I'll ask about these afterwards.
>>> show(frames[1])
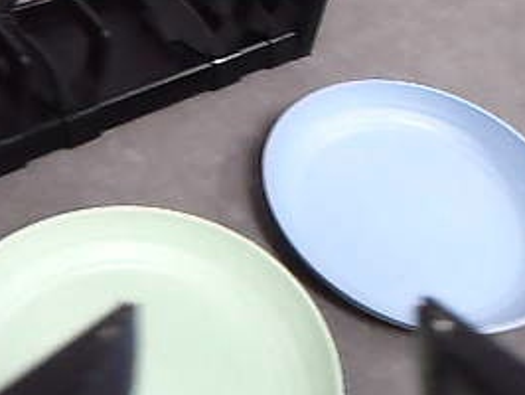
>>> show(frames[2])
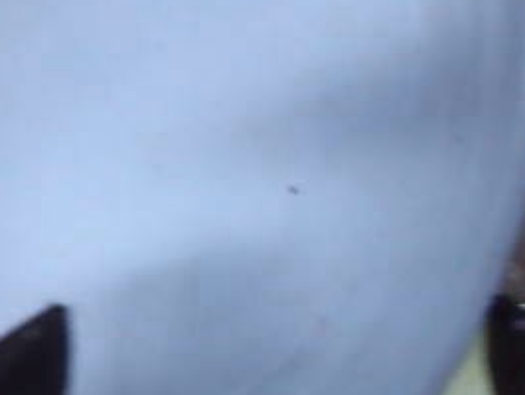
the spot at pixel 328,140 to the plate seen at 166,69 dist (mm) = 40
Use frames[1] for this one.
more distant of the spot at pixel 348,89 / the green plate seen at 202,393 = spot at pixel 348,89
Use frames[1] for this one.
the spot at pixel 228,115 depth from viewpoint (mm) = 592
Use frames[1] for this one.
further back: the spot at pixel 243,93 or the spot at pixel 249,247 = spot at pixel 243,93
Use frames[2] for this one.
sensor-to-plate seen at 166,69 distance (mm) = 175
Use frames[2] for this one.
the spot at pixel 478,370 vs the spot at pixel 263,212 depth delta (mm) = 204
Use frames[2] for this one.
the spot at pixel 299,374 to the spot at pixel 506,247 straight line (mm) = 45
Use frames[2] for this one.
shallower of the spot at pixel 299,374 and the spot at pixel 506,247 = spot at pixel 506,247
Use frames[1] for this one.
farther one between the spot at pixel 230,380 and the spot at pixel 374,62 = spot at pixel 374,62
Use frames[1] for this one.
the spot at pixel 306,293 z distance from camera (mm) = 508
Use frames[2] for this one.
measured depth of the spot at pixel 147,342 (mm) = 168
